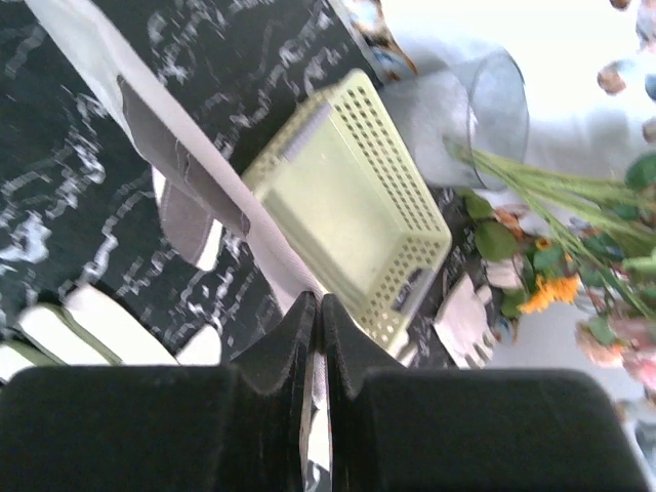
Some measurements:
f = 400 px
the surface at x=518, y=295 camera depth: 0.949 metres
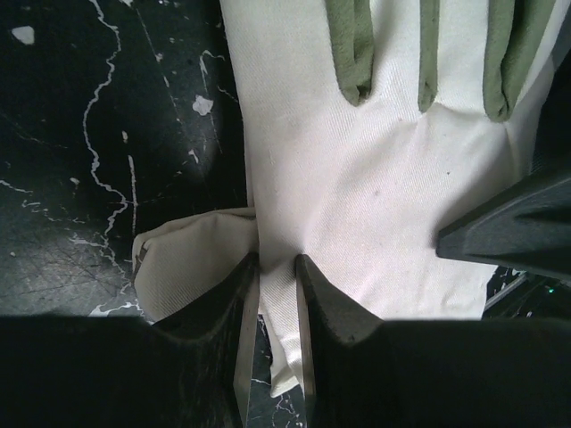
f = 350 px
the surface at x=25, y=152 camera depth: 0.097 metres
